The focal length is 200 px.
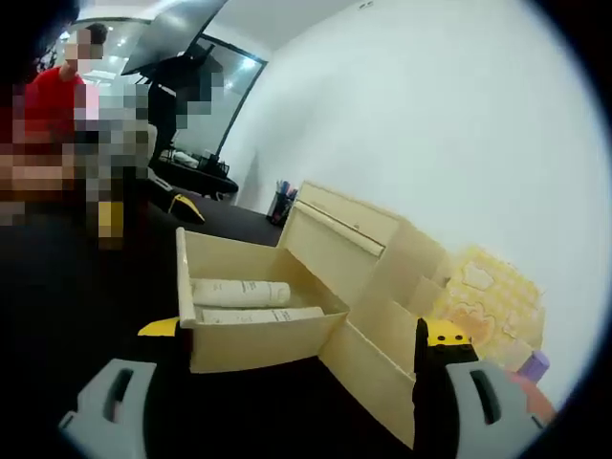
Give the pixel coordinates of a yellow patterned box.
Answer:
(483,296)

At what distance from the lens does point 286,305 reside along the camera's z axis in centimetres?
21.8

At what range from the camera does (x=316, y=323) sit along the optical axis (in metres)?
0.14

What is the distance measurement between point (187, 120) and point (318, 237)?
2.46 m

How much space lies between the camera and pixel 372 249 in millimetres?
152

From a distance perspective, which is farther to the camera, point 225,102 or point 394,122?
point 225,102

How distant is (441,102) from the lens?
1.136 feet

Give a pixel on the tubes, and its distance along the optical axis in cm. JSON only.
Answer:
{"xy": [245, 302], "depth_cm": 18.2}

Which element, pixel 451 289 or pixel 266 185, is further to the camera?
pixel 266 185

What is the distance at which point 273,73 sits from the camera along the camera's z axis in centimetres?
144.5

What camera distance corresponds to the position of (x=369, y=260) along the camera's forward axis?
0.504 feet

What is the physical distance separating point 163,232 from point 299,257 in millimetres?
218

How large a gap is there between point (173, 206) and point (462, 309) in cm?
36.5

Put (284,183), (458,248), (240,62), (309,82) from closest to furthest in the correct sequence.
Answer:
(458,248)
(284,183)
(309,82)
(240,62)

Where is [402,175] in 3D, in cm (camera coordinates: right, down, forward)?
(22.5, -12.5, 42.3)

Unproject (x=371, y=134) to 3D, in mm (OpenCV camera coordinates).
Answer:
(188, -271, 512)

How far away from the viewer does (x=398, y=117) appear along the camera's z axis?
1.464 feet

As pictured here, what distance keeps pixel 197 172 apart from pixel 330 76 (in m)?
0.90

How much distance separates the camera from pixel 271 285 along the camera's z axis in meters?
0.21
